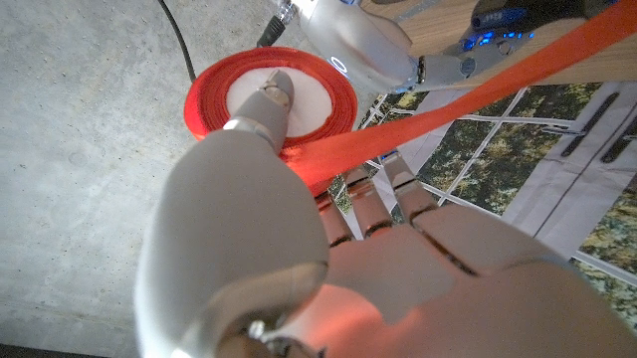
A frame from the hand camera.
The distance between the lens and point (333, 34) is 189 millimeters.
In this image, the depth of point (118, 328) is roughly 952 millimeters.
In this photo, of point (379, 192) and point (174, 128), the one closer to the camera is point (379, 192).
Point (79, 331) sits 901 millimeters from the camera.
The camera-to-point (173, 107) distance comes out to 789 millimeters.
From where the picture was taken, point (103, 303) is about 900 millimeters away.
